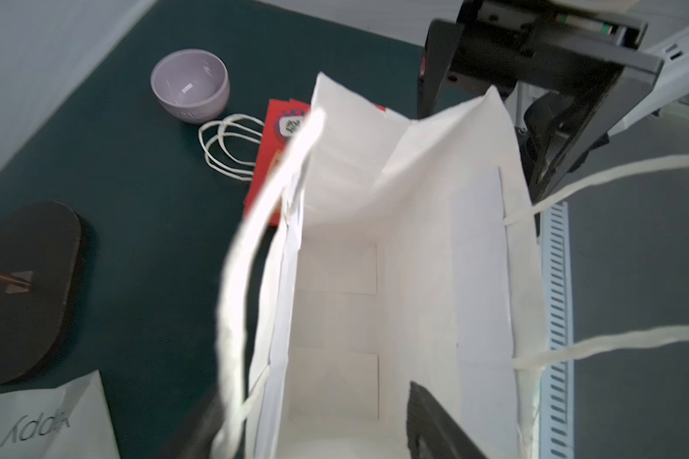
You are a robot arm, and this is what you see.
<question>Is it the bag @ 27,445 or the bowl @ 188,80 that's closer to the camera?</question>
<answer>bag</answer>
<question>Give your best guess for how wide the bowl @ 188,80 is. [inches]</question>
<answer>4.4</answer>
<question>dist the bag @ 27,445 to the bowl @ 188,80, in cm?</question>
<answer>47.1</answer>
